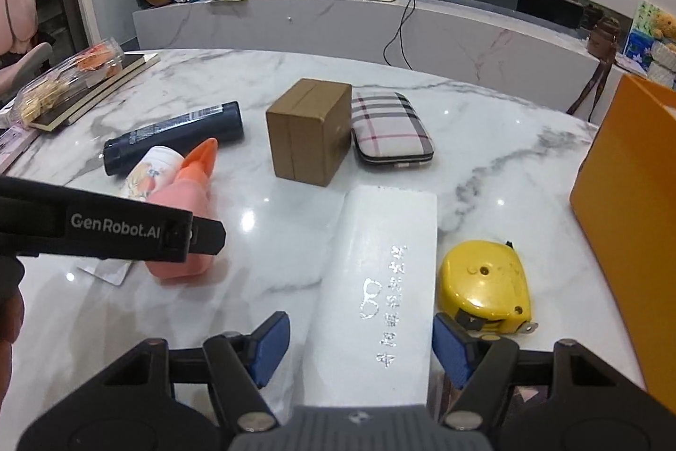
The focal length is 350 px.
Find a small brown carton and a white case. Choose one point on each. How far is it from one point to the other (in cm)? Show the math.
Small brown carton: pixel (310, 121), depth: about 21.7 cm
White case: pixel (367, 349), depth: about 14.6 cm
Offset across the image: about 12.7 cm
Depth offset = 21.7 - 14.6 = 7.1 cm
Total distance = sqrt(offset across the image^2 + depth offset^2) = sqrt(12.7^2 + 7.1^2) = 14.5 cm
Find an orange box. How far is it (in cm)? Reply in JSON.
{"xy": [658, 212], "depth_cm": 14.4}
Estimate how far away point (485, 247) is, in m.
0.195
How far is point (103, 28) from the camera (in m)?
1.587
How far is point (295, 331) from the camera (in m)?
0.180
